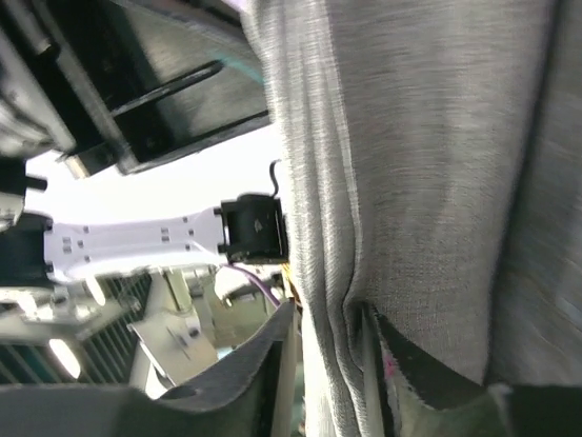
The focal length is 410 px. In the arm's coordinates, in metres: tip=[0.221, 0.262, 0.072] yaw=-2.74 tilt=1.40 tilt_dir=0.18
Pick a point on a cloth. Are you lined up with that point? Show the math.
Cloth: at (401, 99)
Where the gripper would land if it went straight down: (499, 288)
Offset right in the picture: about -0.009 m
Offset up in the picture: about 0.070 m
Picture right, in the arm's axes = (cos(yaw), sin(yaw)) = (cos(-2.74), sin(-2.74)) = (-0.920, -0.391)
Picture up, in the arm's axes = (-sin(yaw), cos(yaw)) = (0.391, -0.920)
Move = offset right * picture right + offset up * picture up = -0.009 * (-0.920, -0.391) + 0.070 * (0.391, -0.920) = (0.036, -0.061) m
Goal = tip + move = (0.221, 0.262) + (0.036, -0.061) = (0.257, 0.201) m
Length of the move = sqrt(0.036^2 + (-0.061)^2) = 0.071 m
Lined up (within 0.02 m)? 0.071 >= 0.02, so no
